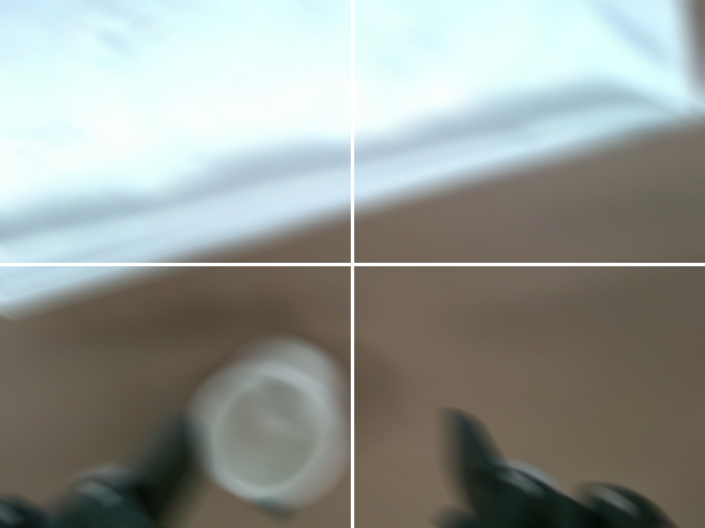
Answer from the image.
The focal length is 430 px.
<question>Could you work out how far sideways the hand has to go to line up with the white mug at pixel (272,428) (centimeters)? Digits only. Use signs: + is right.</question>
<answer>-5.6</answer>
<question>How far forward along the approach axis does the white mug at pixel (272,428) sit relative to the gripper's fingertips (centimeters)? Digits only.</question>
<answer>18.0</answer>
